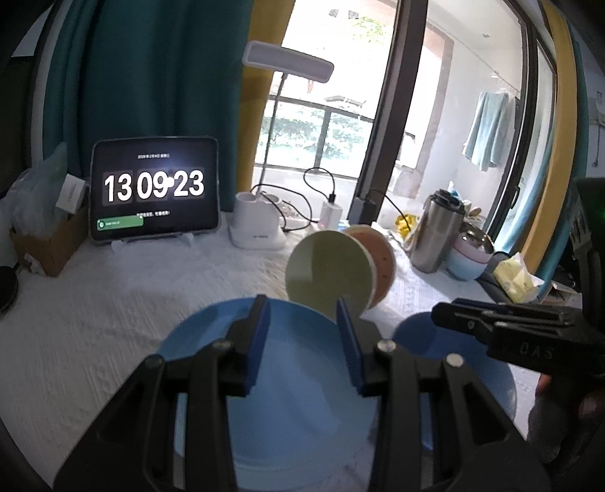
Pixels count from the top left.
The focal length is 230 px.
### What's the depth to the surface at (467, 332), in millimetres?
Somewhere near 116 mm.

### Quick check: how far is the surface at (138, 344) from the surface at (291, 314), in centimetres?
roughly 17.4 cm

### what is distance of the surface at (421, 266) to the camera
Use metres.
About 0.437 m.

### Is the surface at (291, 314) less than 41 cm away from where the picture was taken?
Yes.

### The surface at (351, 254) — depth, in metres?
Roughly 0.260 m.

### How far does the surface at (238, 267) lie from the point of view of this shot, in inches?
13.4 in, roughly.

